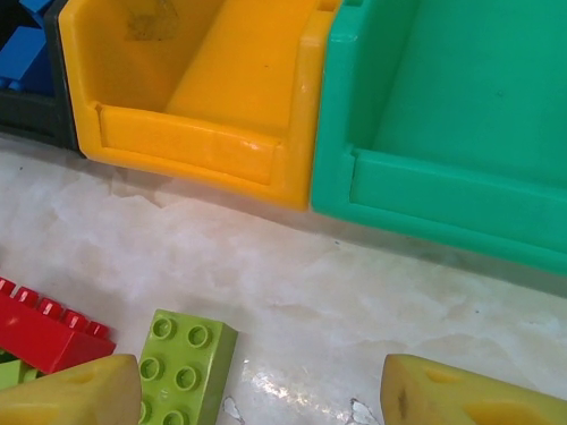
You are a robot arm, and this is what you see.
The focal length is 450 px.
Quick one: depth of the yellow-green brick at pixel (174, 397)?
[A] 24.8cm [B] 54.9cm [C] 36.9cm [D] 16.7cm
[D]

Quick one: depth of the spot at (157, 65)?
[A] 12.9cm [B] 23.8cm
[B]

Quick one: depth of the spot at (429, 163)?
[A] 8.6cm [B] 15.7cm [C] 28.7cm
[B]

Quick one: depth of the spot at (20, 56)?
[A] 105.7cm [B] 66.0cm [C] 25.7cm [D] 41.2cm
[C]

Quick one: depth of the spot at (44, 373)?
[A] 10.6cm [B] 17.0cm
[B]

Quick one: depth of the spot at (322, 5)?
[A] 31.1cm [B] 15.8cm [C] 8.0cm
[B]

